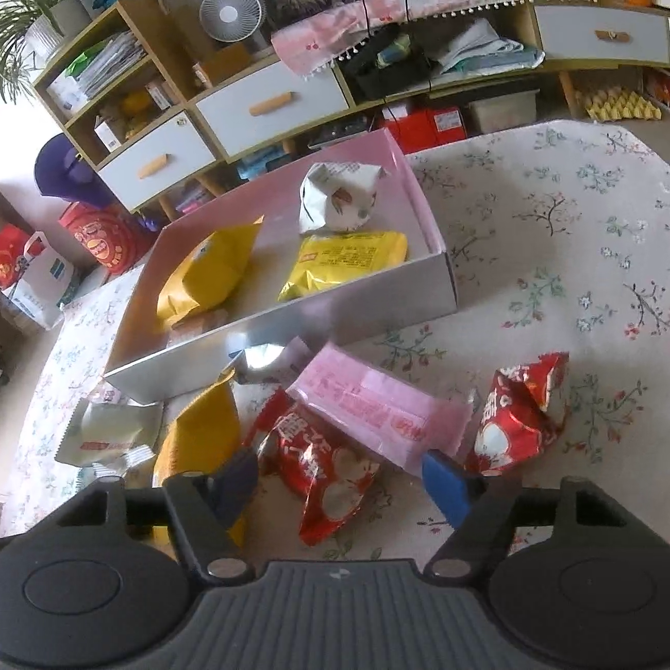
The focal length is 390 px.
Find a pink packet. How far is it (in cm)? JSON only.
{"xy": [396, 419], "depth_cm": 16.4}
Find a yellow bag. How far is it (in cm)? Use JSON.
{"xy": [328, 261], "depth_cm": 24.1}
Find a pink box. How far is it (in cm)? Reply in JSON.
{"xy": [416, 291], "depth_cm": 20.0}
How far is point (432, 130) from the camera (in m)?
0.868
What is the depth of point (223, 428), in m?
0.198
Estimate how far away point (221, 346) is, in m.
0.226
